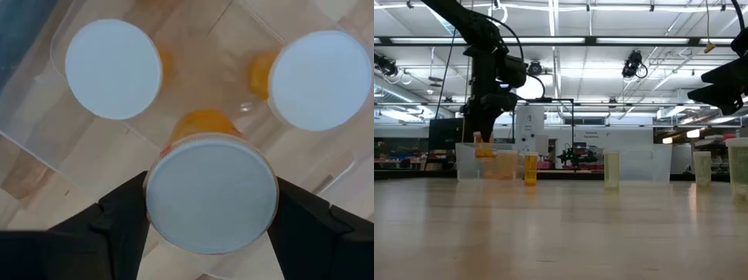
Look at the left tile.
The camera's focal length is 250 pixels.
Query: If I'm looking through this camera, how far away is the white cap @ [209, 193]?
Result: 3.0 inches
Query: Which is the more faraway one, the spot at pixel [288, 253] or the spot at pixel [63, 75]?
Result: the spot at pixel [63, 75]
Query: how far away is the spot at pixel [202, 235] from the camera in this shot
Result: 3.2 inches
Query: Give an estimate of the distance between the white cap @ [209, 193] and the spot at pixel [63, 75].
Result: 6.3 inches
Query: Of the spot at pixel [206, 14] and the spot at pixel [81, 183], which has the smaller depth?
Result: the spot at pixel [206, 14]
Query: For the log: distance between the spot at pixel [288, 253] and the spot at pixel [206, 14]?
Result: 5.9 inches
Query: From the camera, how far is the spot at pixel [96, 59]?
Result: 4.3 inches
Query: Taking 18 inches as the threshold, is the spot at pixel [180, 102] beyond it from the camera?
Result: no
